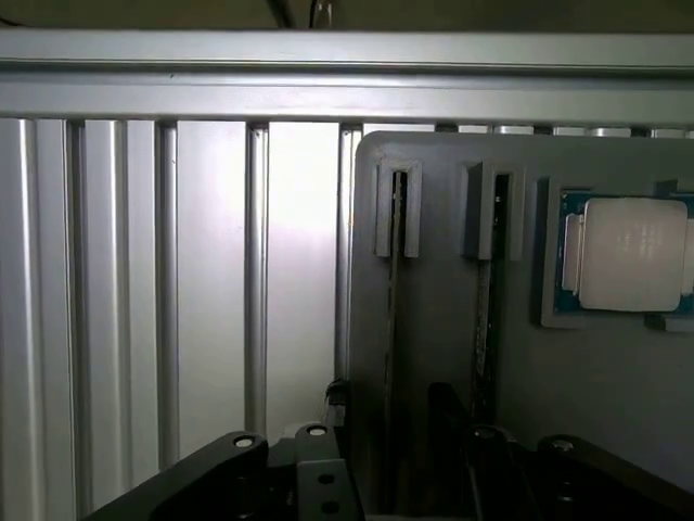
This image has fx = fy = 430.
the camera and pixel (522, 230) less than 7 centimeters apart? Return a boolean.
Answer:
False
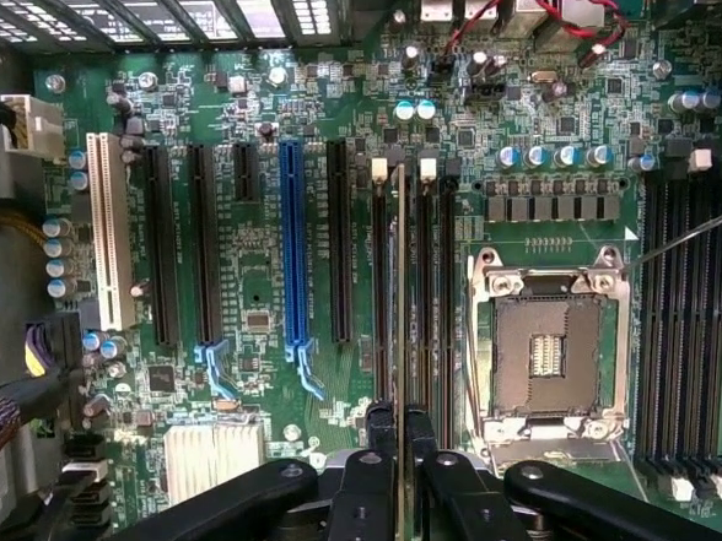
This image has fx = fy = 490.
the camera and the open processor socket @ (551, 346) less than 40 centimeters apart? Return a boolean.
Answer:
True
